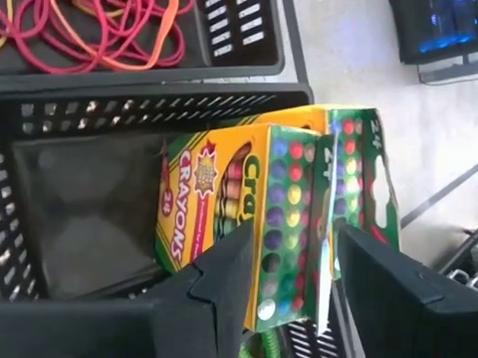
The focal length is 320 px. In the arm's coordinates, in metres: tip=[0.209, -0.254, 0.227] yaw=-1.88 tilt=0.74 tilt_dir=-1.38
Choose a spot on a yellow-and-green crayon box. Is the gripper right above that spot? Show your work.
Yellow-and-green crayon box: pixel (275, 215)
Going straight down, the gripper lands at: (296, 234)
Offset right in the picture ≈ -0.008 m
Offset up in the picture ≈ 0.007 m
Picture right, in the arm's axes = (cos(yaw), sin(yaw)) = (cos(-1.88), sin(-1.88)) = (-0.304, -0.953)
Picture up, in the arm's axes = (-sin(yaw), cos(yaw)) = (0.953, -0.304)
Move = offset right × picture right + offset up × picture up = -0.008 × (-0.304, -0.953) + 0.007 × (0.953, -0.304) = (0.009, 0.005) m
Target = tip + move = (0.209, -0.254) + (0.009, 0.005) = (0.218, -0.249) m
Length of the move = √(0.009² + 0.005²) = 0.010 m
Lined up (within 0.02 m)? 0.010 < 0.02, so yes
